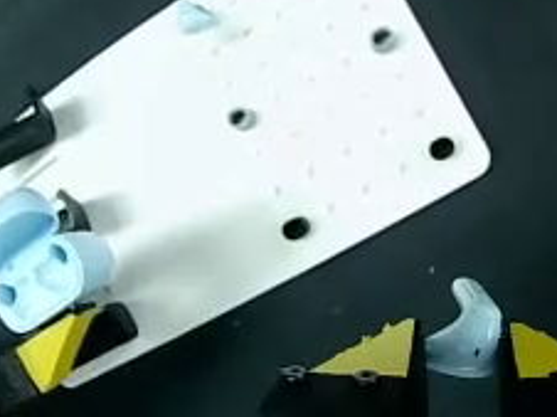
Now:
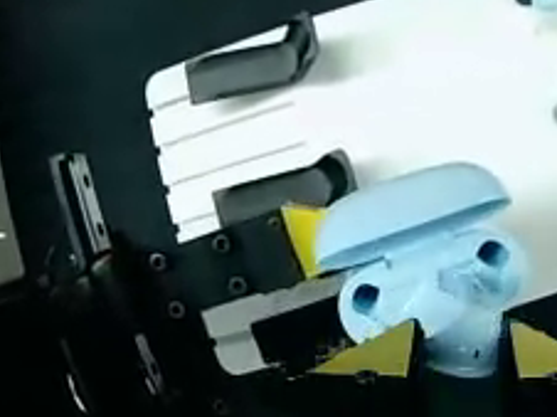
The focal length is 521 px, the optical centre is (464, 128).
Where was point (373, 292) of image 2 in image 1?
[11, 290]
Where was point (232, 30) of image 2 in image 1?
[17, 108]
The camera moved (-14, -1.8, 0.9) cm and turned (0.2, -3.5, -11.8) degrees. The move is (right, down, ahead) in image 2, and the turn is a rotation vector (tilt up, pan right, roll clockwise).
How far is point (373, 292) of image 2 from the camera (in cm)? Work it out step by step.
Same point in image 1: (11, 290)
Lens distortion: too large to triangulate
Estimated depth ≈ 12.3 cm
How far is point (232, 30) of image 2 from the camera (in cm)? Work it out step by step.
Same point in image 1: (17, 108)
Lens distortion: too large to triangulate
Estimated depth ≈ 24.7 cm
